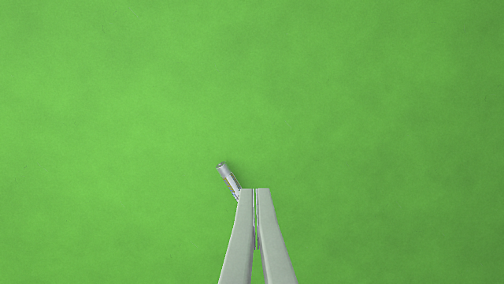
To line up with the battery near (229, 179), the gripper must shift left.
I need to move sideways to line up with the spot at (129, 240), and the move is twelve centimetres left.
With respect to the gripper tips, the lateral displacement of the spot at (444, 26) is sixteen centimetres right.
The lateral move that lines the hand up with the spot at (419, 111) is fifteen centimetres right.
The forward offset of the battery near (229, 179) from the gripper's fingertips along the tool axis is eleven centimetres.
